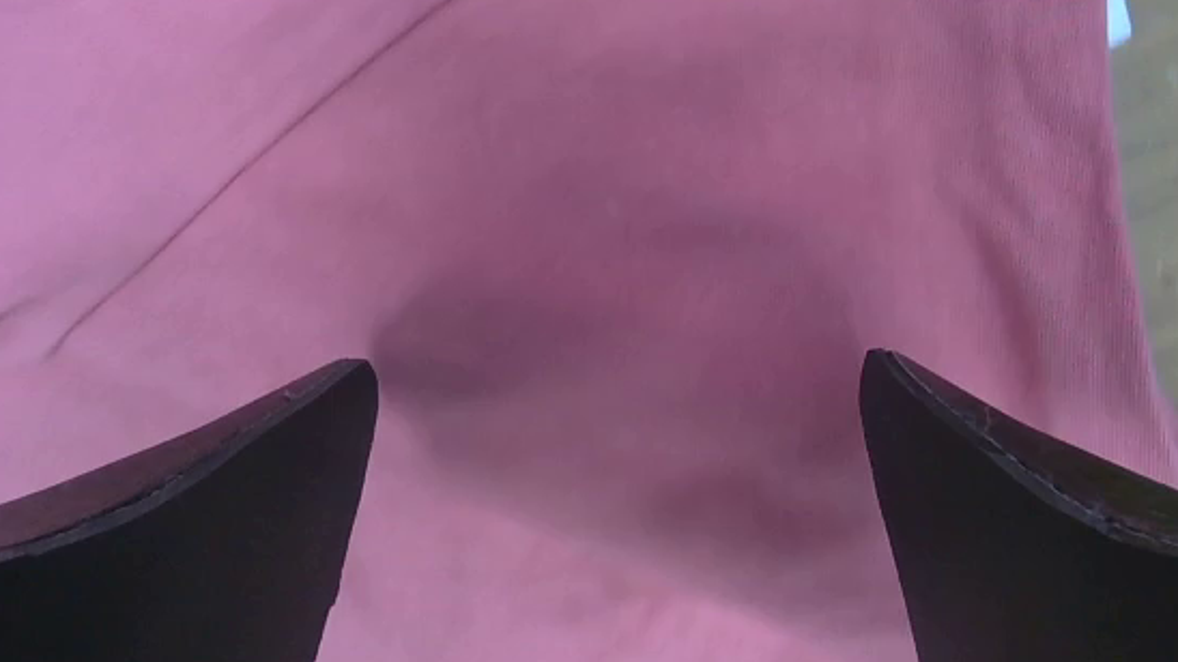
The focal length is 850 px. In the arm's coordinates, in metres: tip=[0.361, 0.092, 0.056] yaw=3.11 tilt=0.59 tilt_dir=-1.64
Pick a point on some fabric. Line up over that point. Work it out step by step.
Fabric: pixel (596, 175)
Where the gripper would land: (616, 322)
Error right in the picture ≈ -0.004 m
Error up in the picture ≈ 0.031 m
Picture right, in the arm's axes = (cos(yaw), sin(yaw)) = (cos(3.11), sin(3.11)) = (-1.000, 0.032)
Picture up, in the arm's axes = (-sin(yaw), cos(yaw)) = (-0.032, -1.000)
Move = error right × picture right + error up × picture up = -0.004 × (-1.000, 0.032) + 0.031 × (-0.032, -1.000) = (0.003, -0.031) m
Goal = tip + move = (0.361, 0.092) + (0.003, -0.031) = (0.364, 0.061) m
Length of the move = √(0.003² + (-0.031)²) = 0.031 m
Lined up before moving (within 0.02 m)? 0.031 ≥ 0.02, so no
